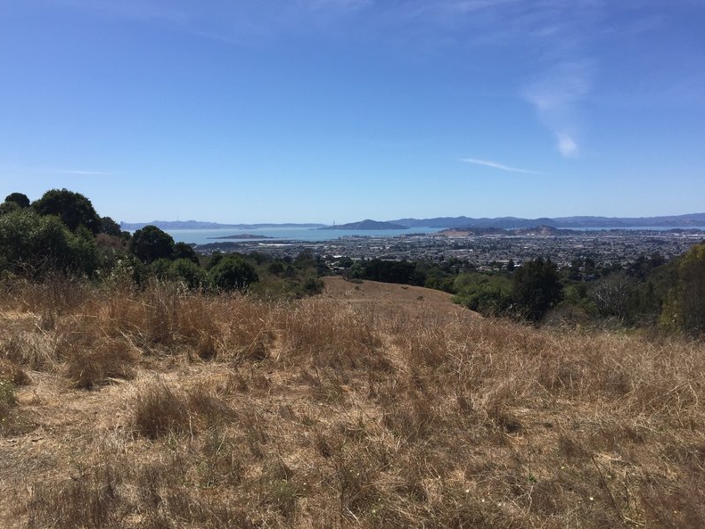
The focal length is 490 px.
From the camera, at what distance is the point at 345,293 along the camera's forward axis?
9.76 metres

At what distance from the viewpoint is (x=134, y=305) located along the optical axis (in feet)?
19.7

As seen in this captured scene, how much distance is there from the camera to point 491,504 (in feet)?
8.70

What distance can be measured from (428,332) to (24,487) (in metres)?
4.30

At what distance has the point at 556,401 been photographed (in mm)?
4370

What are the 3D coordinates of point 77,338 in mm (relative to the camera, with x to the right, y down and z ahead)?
(-2966, 798, 5308)

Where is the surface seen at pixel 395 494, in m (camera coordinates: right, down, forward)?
(0.24, 1.28, 2.74)

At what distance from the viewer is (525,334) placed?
6256mm

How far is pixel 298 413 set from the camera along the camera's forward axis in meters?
3.94

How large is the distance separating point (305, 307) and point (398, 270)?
117 ft

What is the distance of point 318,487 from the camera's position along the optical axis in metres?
2.83

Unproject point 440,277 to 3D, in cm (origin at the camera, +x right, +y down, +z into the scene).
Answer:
(786, 120, 4390)

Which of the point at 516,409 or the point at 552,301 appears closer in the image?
the point at 516,409

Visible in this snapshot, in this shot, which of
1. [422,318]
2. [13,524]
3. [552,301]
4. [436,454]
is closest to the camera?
[13,524]

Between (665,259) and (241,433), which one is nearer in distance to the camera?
(241,433)

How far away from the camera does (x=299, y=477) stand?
294 cm

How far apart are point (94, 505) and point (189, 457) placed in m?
0.67

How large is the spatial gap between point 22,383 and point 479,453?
12.9 ft

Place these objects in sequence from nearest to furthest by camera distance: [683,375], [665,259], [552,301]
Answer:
1. [683,375]
2. [552,301]
3. [665,259]

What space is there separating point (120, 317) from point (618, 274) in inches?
1293

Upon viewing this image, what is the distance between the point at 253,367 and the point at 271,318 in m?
1.20

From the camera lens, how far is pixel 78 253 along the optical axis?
16.7 metres

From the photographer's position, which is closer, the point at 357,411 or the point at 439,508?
the point at 439,508
